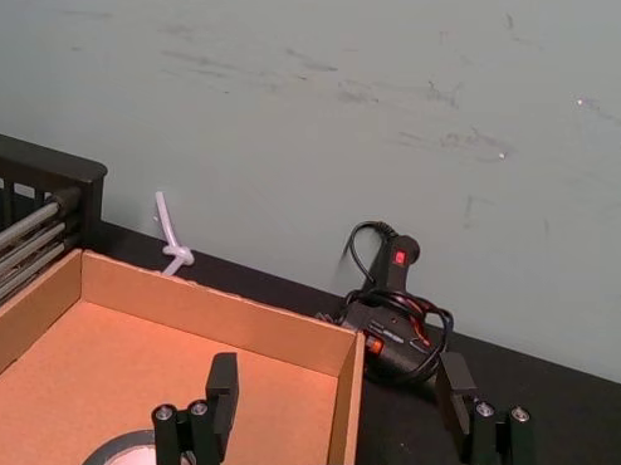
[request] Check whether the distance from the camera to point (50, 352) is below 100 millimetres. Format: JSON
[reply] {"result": false}
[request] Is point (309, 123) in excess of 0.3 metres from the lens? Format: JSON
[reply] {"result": true}
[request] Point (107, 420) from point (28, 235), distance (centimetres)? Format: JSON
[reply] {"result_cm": 11.9}
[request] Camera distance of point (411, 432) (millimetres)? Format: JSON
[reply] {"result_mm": 309}
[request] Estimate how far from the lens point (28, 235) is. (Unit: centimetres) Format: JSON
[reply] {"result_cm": 29.7}
